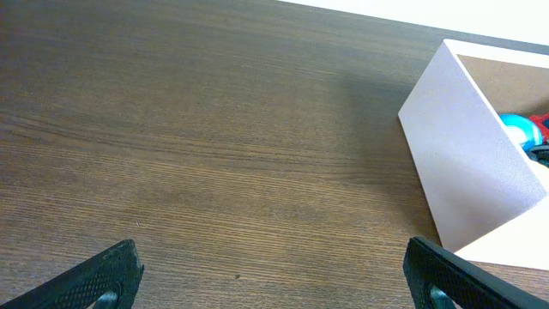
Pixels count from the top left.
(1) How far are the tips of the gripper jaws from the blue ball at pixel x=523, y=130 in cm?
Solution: 31.1 centimeters.
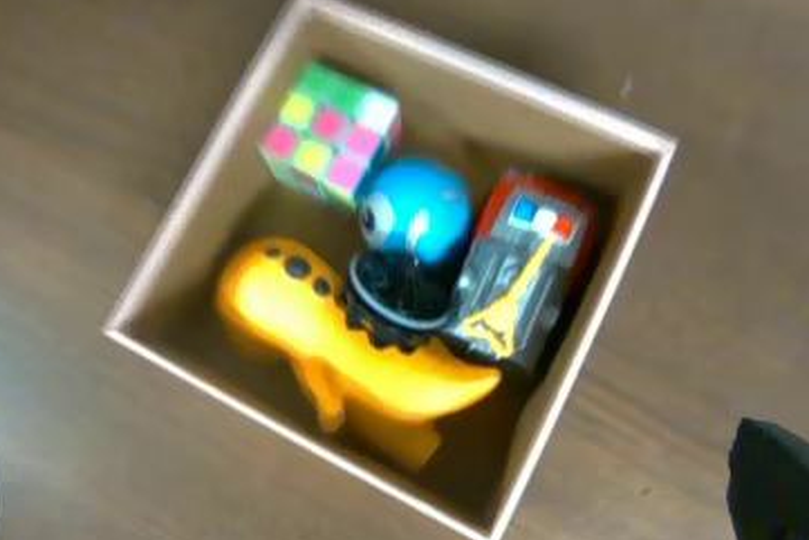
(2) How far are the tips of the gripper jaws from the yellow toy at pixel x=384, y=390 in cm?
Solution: 25.1 centimeters.
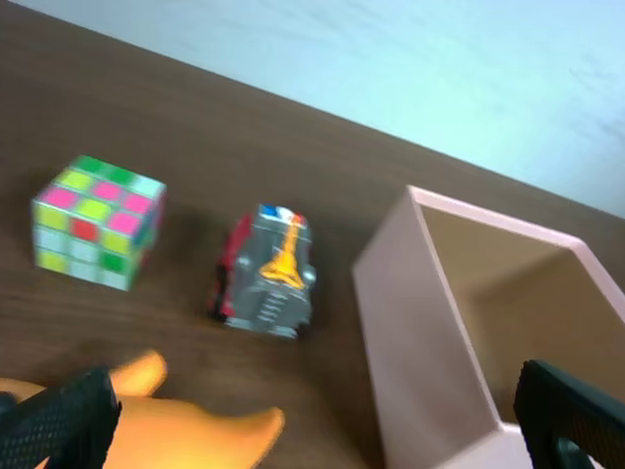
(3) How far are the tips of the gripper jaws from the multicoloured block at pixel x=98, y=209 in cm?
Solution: 21.1 centimeters.
